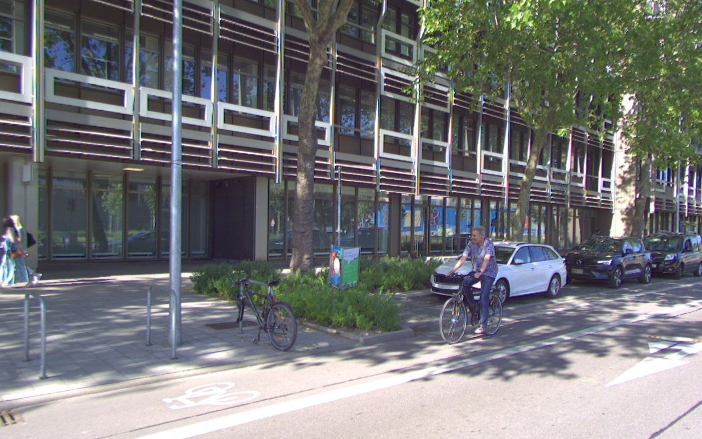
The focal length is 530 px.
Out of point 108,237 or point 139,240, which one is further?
point 139,240

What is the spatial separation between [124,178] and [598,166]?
33745mm

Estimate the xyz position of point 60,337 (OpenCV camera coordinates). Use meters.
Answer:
(-4.15, 1.62, 7.34)

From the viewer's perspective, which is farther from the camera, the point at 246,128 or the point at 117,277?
the point at 246,128

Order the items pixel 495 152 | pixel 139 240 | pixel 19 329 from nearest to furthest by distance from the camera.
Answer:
pixel 19 329, pixel 139 240, pixel 495 152

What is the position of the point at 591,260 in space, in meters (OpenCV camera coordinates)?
(7.65, 1.28, 17.01)

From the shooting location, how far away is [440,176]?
80.3ft

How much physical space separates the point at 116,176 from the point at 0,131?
6424mm

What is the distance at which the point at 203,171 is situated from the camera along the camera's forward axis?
18541 millimetres

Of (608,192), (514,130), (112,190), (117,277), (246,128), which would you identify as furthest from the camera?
(608,192)

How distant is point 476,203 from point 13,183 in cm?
2249

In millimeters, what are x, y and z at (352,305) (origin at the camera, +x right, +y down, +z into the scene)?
(23, 1377, 8769)

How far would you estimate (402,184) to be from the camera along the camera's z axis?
74.4 feet

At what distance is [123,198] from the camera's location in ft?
61.9

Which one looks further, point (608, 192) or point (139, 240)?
point (608, 192)

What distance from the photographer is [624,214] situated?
38261 millimetres

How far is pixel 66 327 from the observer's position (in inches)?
314

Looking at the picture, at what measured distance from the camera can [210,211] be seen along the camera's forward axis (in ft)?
69.1

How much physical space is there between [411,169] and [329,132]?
531 centimetres

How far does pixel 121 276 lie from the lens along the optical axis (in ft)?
47.3

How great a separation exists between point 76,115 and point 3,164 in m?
4.42

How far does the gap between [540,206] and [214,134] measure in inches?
996

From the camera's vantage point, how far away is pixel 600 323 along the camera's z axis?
32.0ft
